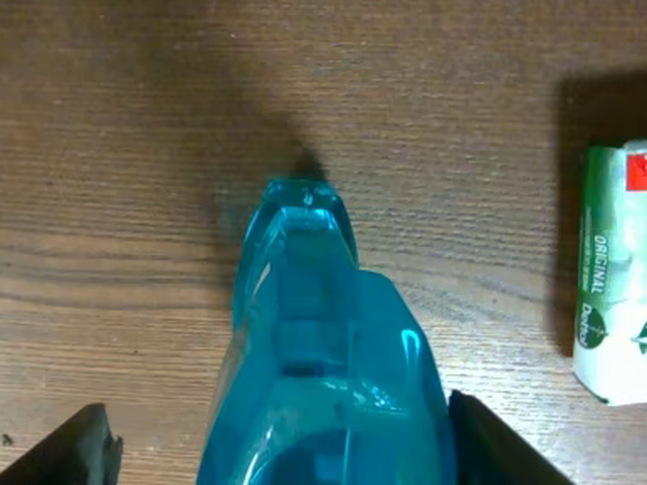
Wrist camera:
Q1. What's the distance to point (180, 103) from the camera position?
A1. I'd estimate 18.4 cm.

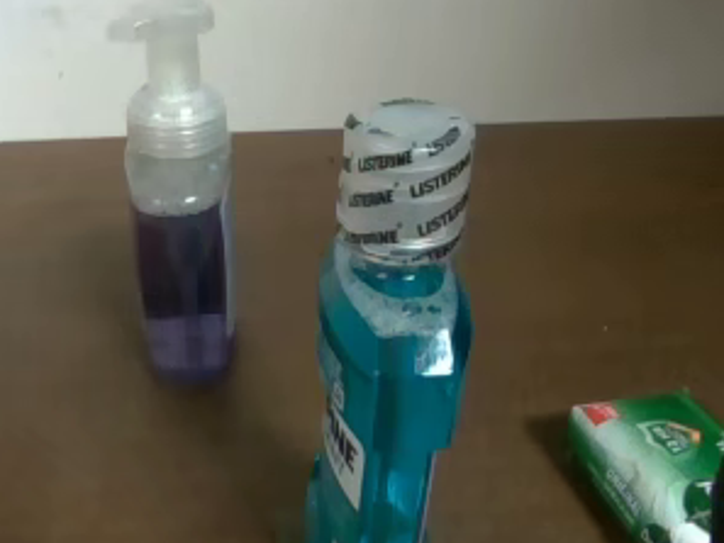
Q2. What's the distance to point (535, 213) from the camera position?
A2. I'd estimate 53.2 cm.

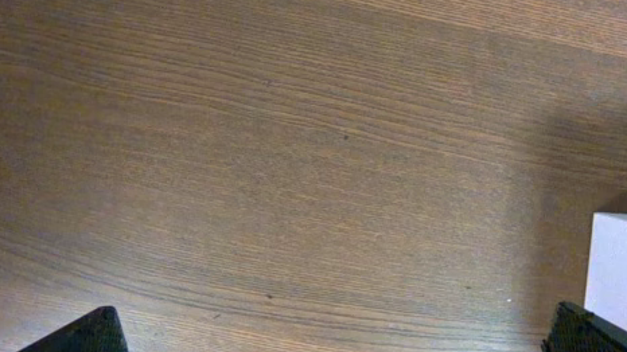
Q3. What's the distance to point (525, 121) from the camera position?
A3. I'd estimate 34.4 cm.

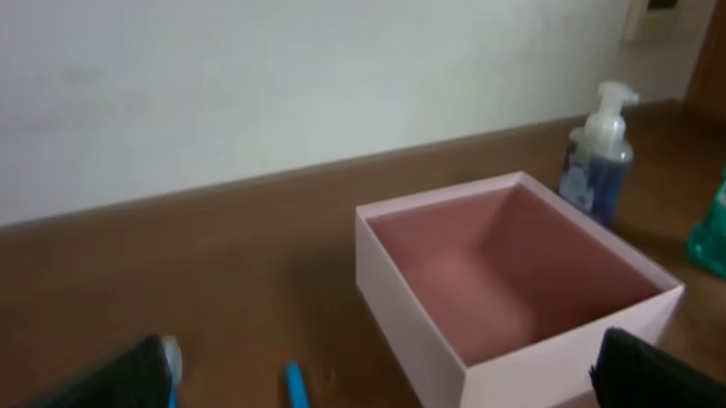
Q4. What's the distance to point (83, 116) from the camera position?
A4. I'd estimate 53.2 cm.

